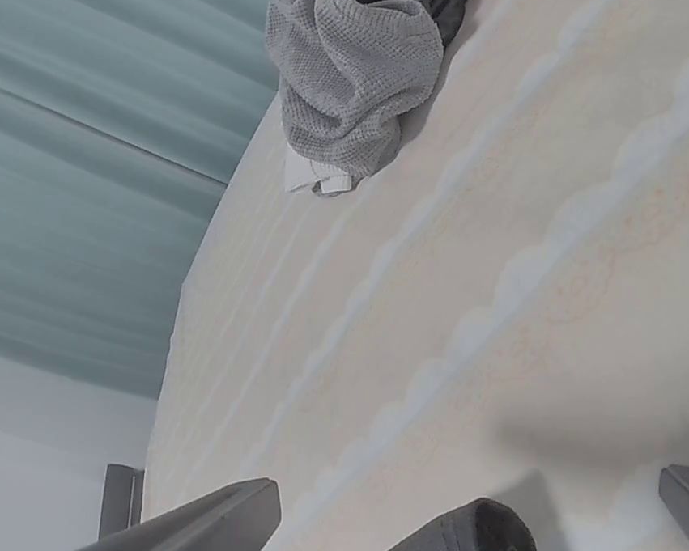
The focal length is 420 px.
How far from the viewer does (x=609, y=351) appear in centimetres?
9.1

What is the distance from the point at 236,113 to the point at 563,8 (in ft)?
4.85

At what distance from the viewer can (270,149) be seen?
0.76m

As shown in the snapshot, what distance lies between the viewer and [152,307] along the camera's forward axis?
206.8 cm

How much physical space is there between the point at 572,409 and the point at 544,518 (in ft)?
0.10

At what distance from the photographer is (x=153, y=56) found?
4.291ft

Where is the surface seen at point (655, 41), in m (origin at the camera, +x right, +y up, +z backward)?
(0.098, 0.080, -0.101)

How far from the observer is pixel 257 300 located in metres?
0.44

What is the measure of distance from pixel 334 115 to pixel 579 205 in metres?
0.17

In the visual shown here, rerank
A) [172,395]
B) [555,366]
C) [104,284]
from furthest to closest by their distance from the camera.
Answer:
1. [104,284]
2. [172,395]
3. [555,366]

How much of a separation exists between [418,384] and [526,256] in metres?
0.07

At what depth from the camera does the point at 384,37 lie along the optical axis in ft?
0.69

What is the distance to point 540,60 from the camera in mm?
154

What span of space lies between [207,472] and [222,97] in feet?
4.32

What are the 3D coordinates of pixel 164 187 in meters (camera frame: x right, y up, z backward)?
(-0.717, 0.338, -1.640)

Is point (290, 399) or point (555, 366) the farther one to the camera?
point (290, 399)

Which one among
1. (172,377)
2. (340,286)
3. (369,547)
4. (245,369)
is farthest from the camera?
(172,377)

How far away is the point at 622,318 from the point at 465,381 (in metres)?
0.06

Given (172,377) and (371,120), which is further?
(172,377)

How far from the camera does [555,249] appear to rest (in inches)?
4.65

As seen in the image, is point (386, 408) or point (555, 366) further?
point (386, 408)

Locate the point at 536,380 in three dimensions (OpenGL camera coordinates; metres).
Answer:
(0.054, -0.031, -0.110)

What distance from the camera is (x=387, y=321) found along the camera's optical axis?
195 millimetres
